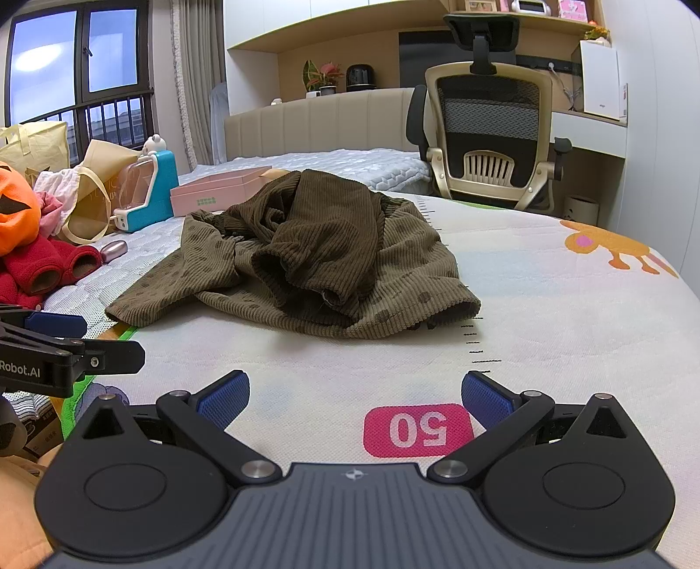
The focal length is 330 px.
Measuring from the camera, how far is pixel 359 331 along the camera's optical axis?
224mm

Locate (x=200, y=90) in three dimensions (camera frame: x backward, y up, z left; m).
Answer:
(-2.167, 1.800, 1.348)

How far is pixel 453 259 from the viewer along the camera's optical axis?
0.294m

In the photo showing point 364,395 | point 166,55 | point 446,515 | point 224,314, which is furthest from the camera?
point 166,55

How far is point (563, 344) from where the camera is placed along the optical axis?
20.2cm

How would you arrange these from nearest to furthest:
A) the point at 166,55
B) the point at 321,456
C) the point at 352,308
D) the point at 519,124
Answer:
the point at 321,456 < the point at 352,308 < the point at 519,124 < the point at 166,55

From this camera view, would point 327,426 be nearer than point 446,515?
No

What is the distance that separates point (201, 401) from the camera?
0.091 meters

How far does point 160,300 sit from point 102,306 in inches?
5.42

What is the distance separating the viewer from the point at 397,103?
1338mm

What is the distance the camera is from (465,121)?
1012 mm

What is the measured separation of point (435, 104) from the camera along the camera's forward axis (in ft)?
3.365

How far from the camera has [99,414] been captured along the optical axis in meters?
0.060

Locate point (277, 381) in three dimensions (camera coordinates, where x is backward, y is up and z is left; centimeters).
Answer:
(-19.6, -5.3, 4.9)

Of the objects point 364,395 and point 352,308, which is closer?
point 364,395

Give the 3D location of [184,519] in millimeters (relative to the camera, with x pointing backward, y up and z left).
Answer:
(-37, -35, 27)

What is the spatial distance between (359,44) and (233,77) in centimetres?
89.2

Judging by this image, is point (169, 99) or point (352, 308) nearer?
point (352, 308)

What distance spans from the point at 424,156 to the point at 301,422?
3.958 feet

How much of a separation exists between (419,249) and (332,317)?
129mm

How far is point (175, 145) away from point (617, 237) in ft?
9.664

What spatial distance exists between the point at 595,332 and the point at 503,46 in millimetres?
1049

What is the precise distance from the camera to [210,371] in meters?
0.205
